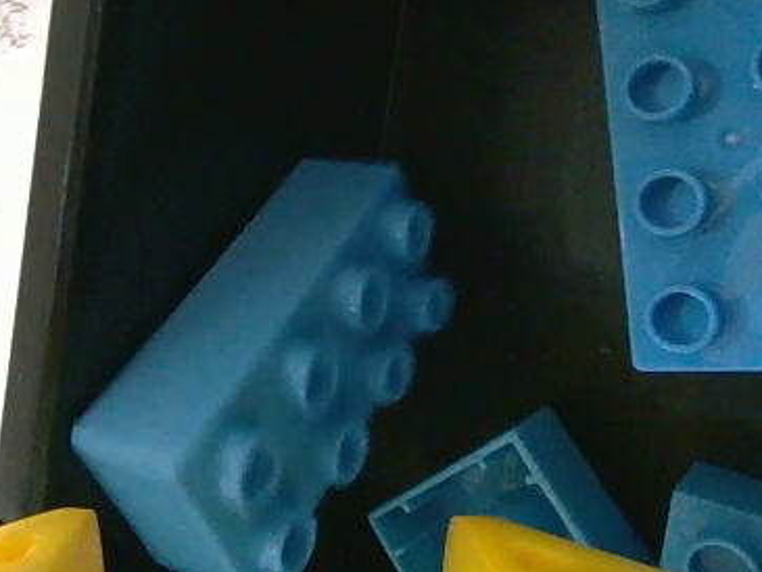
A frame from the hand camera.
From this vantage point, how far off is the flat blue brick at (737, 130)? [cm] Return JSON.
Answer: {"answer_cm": 11.1}
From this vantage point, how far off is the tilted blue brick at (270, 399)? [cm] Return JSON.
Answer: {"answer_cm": 11.2}
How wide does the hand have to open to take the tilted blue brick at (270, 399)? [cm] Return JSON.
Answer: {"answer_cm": 3.6}
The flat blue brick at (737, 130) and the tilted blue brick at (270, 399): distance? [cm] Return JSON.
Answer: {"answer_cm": 7.3}
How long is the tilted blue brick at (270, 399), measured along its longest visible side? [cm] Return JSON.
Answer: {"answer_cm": 6.7}
